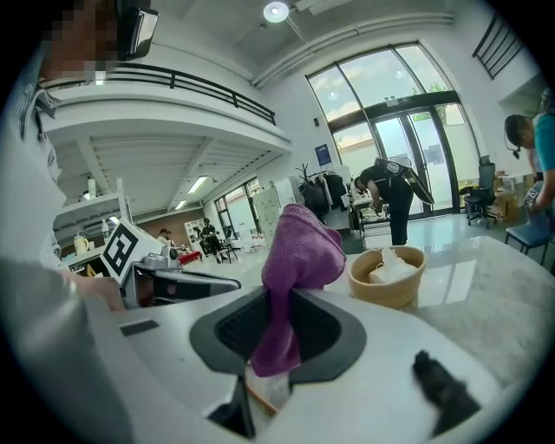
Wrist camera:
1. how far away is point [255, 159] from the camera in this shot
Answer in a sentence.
I'd say 3.74 m.
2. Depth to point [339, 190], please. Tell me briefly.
Maybe 2.58 m.
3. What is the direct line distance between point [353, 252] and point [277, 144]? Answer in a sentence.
They're about 2.74 m apart.
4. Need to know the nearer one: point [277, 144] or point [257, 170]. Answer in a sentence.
The closer one is point [277, 144].
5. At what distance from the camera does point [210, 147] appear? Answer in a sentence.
Its depth is about 2.03 m.
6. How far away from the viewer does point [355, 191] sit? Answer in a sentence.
Point [355, 191] sits about 2.40 m away.
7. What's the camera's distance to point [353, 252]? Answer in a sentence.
Its depth is about 2.03 m.
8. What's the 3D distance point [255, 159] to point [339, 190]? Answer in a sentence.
They're about 2.64 m apart.
